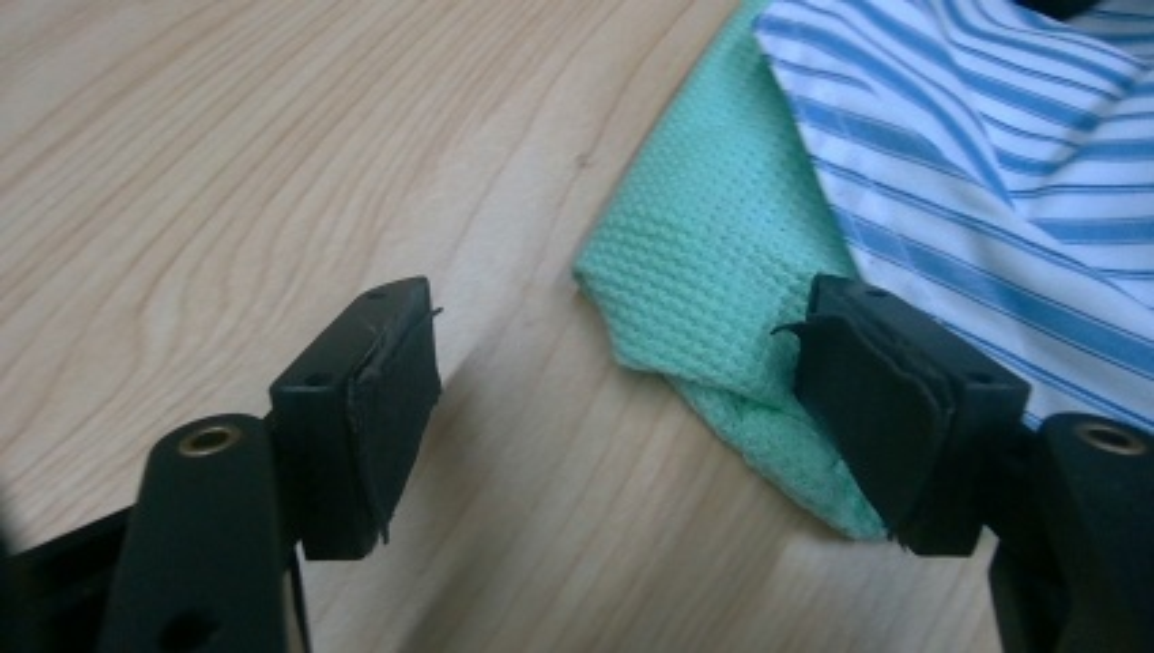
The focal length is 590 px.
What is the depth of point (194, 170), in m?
0.13
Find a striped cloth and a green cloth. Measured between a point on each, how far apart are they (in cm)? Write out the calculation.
Striped cloth: at (981, 164), depth: about 10.9 cm
Green cloth: at (709, 273), depth: about 9.4 cm
Offset across the image: about 5.8 cm
Depth offset = 10.9 - 9.4 = 1.5 cm
Total distance = sqrt(offset across the image^2 + depth offset^2) = sqrt(5.8^2 + 1.5^2) = 6.0 cm
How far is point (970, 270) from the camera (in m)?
0.10
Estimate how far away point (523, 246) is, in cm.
12.2
